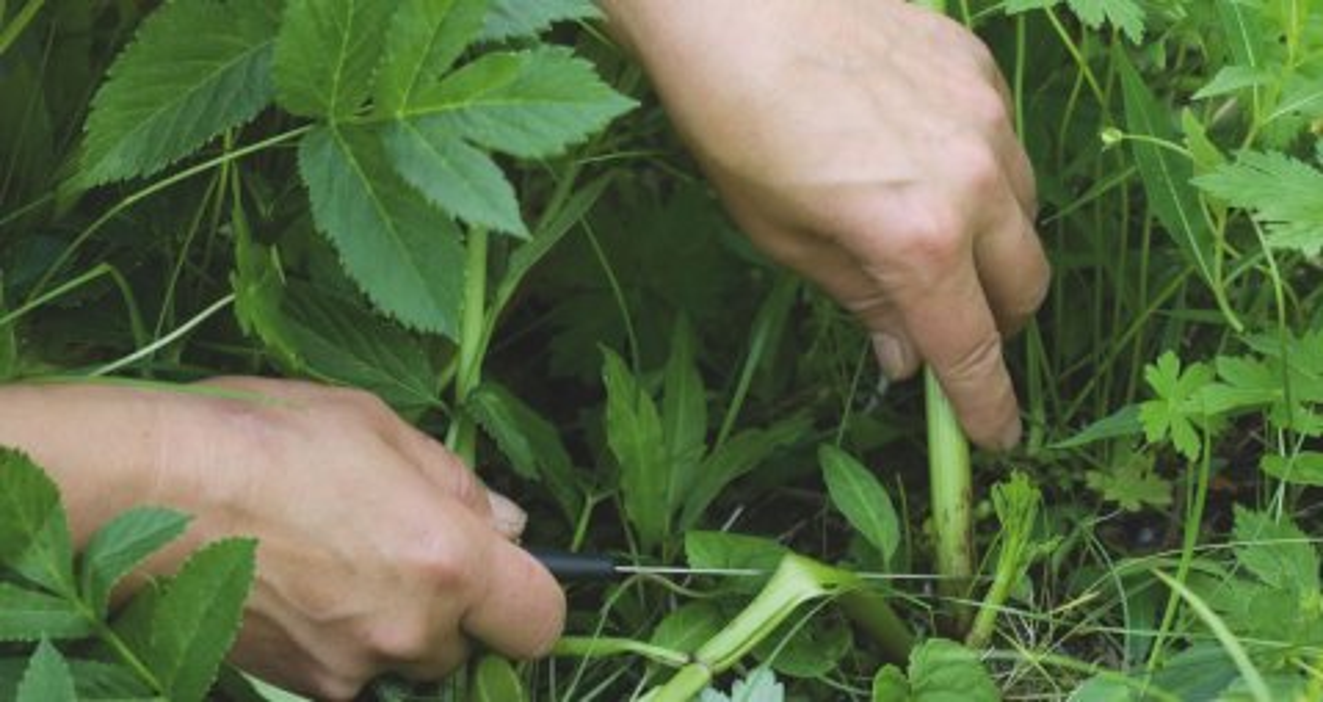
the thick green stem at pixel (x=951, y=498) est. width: 0.5 inches
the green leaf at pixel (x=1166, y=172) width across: 0.6 inches
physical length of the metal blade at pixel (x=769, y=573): 4.6 inches
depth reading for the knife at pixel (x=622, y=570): 39.1 inches
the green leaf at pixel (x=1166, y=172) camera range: 39.2 inches
